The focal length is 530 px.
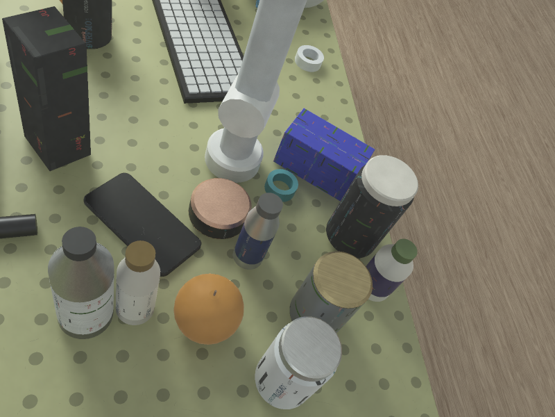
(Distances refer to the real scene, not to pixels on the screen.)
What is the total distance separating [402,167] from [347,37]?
5.966ft

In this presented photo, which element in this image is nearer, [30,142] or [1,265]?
[1,265]

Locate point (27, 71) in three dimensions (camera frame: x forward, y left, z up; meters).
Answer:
(0.600, 0.285, 0.156)

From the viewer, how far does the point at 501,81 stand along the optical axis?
2.477 metres

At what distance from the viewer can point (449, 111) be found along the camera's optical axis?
7.364 feet

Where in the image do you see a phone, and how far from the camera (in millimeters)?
(142, 220), 706 millimeters

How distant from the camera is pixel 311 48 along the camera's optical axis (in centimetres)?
99.3

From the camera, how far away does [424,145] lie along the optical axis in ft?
6.825

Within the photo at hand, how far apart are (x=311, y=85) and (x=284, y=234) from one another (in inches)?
13.22

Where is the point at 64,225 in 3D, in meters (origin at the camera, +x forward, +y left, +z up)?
(0.682, 0.276, -0.022)

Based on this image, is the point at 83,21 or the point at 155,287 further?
the point at 83,21

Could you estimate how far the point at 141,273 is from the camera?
1.787 feet

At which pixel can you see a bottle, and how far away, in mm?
(82,284), 509 mm

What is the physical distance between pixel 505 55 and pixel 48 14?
8.223ft

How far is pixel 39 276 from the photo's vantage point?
636mm

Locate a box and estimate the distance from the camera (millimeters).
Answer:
(50, 85), 607 millimeters

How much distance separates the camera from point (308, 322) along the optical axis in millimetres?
561

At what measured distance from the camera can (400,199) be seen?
65.5 cm

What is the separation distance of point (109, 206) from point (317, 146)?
1.005 ft

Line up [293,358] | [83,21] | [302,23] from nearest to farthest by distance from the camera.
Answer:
[293,358]
[83,21]
[302,23]
